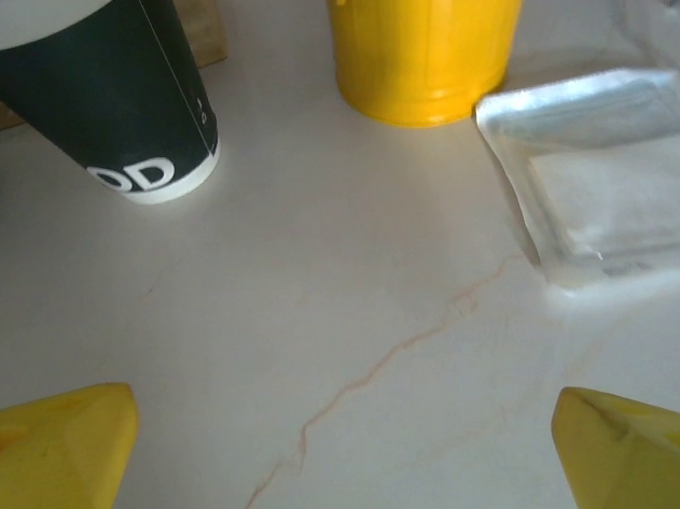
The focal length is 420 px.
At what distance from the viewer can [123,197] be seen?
0.21 meters

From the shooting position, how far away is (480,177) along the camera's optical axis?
0.19 meters

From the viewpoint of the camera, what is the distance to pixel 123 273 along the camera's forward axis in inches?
7.54

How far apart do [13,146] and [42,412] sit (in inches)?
9.27

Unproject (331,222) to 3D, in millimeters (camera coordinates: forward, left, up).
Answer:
(191, 4, 15)

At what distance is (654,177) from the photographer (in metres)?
0.18

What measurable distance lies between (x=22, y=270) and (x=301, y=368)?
14.7 centimetres

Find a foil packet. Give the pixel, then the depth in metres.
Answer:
[600, 170], 0.181 metres

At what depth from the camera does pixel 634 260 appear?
0.16 metres

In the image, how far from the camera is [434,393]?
15.0 cm

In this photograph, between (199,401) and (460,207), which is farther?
(460,207)

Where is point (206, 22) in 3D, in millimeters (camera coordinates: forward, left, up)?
(237, 75, 131)

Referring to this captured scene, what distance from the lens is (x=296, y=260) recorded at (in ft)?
0.60

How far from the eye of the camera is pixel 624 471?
7.2 cm

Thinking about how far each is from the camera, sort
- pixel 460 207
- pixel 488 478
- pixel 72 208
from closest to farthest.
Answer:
pixel 488 478 → pixel 460 207 → pixel 72 208

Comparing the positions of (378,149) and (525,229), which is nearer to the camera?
(525,229)

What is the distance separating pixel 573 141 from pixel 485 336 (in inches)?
4.04

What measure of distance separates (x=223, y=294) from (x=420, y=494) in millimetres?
107
